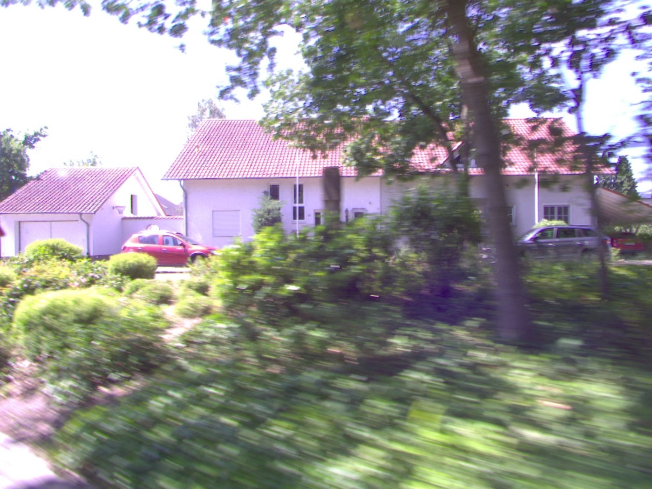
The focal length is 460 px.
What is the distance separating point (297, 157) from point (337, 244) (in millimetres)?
18626

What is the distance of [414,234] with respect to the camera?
8212 mm

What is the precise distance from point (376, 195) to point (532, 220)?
320 inches

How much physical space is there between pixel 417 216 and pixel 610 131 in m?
3.73

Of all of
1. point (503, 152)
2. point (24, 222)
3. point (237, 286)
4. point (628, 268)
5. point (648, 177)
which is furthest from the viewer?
point (24, 222)

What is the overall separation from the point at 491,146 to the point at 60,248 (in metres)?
12.4

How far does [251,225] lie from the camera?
23968 millimetres

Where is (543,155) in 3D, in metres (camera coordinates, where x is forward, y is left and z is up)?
(9.76, -4.75, 1.85)

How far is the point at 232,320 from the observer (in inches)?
261

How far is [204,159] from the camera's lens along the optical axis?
25.2 meters

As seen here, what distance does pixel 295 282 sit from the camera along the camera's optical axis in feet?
21.4

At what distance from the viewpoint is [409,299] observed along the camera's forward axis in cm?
812

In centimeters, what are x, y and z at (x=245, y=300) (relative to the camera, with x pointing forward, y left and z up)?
(631, 109, -73)

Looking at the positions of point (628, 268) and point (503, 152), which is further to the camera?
point (628, 268)

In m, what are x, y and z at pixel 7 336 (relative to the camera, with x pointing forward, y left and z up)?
(6.70, 4.52, -1.25)

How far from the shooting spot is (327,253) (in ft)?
22.7

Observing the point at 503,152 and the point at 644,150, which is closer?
the point at 644,150

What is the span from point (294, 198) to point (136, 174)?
883 centimetres

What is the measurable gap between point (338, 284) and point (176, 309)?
11.2 feet

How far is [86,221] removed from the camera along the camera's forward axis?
21.8m

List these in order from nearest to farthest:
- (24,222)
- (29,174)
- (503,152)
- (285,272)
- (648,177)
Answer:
(648,177), (503,152), (285,272), (24,222), (29,174)

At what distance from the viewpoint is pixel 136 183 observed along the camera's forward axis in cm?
2597

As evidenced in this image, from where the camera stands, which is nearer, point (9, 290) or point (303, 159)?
point (9, 290)
